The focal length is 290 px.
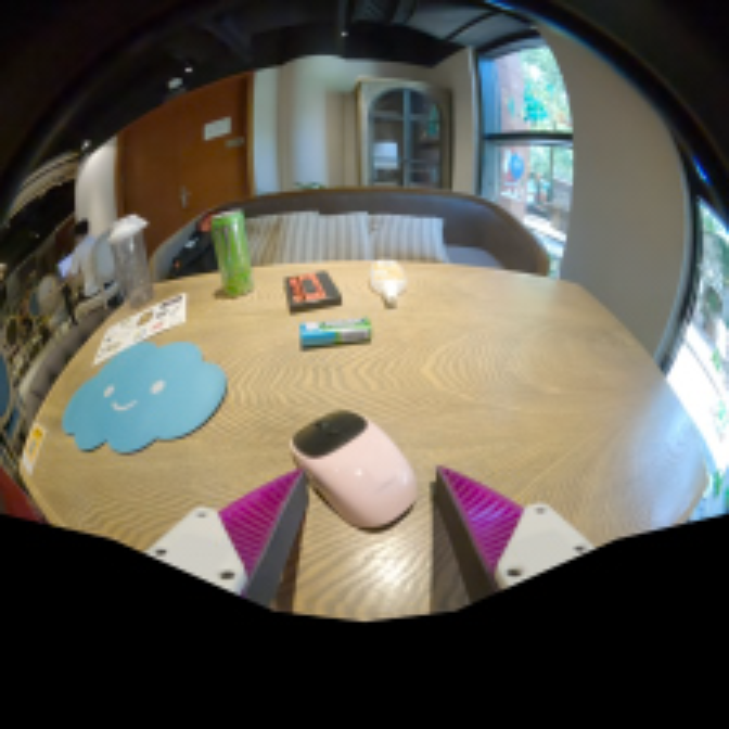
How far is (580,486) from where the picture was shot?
18.9cm

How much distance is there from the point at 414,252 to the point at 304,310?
0.849 metres

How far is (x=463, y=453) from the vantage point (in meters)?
0.236

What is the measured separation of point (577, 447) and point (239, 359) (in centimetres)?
41.3

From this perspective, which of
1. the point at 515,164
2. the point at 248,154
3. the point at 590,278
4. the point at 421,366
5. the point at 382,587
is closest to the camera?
the point at 382,587

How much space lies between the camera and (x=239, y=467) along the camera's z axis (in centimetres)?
22.5

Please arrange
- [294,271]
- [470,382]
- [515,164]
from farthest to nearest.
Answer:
[515,164]
[294,271]
[470,382]

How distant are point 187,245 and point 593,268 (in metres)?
1.932

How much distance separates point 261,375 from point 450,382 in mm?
217

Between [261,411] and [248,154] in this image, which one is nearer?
[261,411]

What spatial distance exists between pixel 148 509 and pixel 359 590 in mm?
201

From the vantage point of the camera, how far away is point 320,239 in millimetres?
1160

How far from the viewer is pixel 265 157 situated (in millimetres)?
2107

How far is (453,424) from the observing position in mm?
263

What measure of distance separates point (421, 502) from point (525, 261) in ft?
3.987

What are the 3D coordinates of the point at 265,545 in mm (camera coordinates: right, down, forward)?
(-36, 65, 82)

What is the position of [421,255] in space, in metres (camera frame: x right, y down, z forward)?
(0.236, -0.452, 1.116)

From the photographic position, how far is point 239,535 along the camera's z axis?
84 mm

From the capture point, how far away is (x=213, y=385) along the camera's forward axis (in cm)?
30.4

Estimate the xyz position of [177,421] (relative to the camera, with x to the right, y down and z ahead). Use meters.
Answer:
(-0.207, 0.064, 0.260)

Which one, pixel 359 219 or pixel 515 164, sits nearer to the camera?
pixel 359 219

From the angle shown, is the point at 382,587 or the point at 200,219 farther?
the point at 200,219

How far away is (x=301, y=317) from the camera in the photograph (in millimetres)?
423
